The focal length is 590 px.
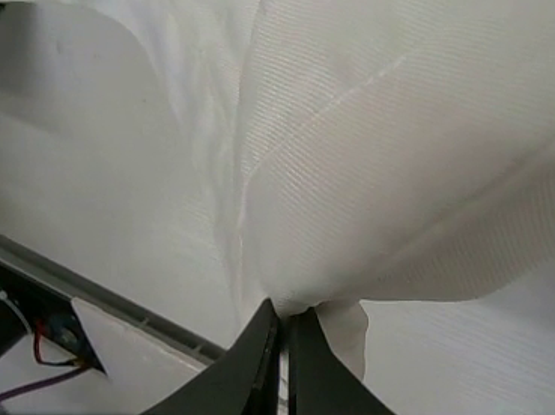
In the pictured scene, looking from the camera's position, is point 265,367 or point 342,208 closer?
point 265,367

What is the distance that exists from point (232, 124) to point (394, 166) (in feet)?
0.385

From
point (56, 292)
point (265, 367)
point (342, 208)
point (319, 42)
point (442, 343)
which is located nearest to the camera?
point (265, 367)

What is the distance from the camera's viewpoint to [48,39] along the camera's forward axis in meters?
0.302

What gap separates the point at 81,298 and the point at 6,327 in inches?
4.51

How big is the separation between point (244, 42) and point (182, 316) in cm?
23.9

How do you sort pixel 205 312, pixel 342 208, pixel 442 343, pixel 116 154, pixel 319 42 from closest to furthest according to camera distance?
pixel 342 208, pixel 319 42, pixel 442 343, pixel 116 154, pixel 205 312

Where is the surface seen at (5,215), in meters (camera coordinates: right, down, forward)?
(-0.215, 0.007, 0.479)

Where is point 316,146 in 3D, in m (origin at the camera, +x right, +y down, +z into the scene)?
(0.010, -0.015, 0.146)

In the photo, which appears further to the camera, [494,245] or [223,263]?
[223,263]

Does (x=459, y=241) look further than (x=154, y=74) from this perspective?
No

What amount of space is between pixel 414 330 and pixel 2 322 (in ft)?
1.353

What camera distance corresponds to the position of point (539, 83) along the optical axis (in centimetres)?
14.0

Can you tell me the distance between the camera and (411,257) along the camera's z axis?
152 millimetres

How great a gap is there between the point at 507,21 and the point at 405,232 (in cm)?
5.8

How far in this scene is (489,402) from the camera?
0.275 meters

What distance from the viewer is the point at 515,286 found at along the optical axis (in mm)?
222

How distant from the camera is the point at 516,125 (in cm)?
14.1

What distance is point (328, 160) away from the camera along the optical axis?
144mm

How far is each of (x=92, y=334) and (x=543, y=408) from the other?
38.8cm

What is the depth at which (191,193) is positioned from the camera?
31.2cm

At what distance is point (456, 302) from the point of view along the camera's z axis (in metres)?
0.247

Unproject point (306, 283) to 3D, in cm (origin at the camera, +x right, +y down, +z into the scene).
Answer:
(0.7, 1.9, 14.2)
